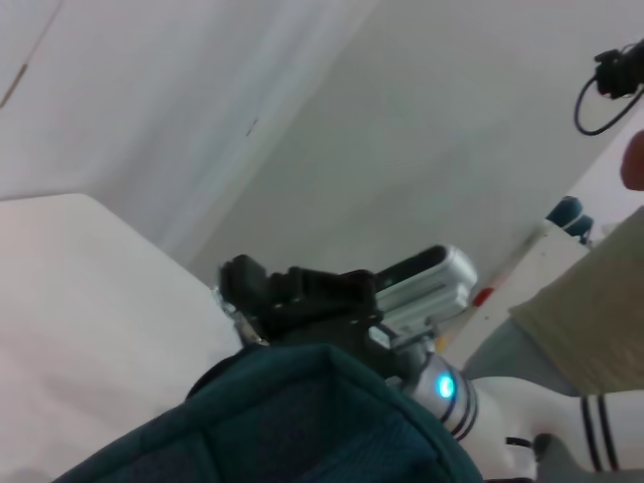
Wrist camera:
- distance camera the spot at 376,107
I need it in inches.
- 60.6 in
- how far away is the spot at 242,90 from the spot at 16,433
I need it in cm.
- 71.7 cm
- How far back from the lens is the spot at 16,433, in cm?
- 39.6 cm
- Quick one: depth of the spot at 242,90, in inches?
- 39.5 in
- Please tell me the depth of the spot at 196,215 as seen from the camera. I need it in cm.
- 133.3 cm
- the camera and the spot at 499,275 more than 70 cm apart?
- Yes
